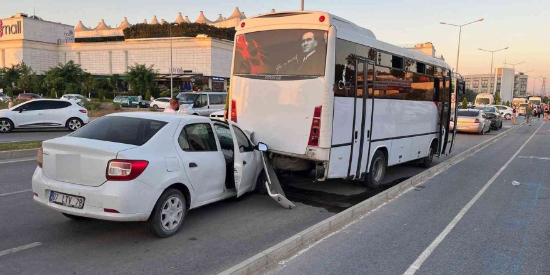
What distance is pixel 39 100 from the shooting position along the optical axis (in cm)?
1791

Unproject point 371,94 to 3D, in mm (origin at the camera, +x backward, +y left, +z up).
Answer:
(-7609, -1861, 837)

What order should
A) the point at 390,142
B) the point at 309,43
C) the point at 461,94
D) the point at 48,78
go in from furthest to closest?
1. the point at 48,78
2. the point at 461,94
3. the point at 390,142
4. the point at 309,43

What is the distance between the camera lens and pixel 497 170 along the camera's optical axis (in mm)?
10781

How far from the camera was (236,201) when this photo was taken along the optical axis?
6922mm

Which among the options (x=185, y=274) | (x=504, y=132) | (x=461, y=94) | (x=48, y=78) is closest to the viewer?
(x=185, y=274)

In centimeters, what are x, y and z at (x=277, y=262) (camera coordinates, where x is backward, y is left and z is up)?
(-437, -3, -139)

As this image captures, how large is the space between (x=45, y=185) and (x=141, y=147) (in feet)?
4.09

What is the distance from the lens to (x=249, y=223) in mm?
5793

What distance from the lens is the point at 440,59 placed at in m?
10.9

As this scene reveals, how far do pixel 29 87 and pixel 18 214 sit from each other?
65203 mm

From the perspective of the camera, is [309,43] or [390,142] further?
[390,142]

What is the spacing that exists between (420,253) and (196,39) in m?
72.8

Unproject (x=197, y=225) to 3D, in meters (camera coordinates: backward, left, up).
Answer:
(-5.58, 1.09, -1.25)

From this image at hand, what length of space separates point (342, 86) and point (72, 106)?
16.3 m

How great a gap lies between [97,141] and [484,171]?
31.9 ft

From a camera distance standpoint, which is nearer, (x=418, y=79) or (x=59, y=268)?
(x=59, y=268)

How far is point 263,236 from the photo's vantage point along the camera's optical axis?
5262mm

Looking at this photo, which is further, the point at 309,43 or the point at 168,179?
the point at 309,43

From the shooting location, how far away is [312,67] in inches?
259

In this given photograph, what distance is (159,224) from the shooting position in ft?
15.8

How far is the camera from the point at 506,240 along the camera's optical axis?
207 inches

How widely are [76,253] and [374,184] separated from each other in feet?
19.0
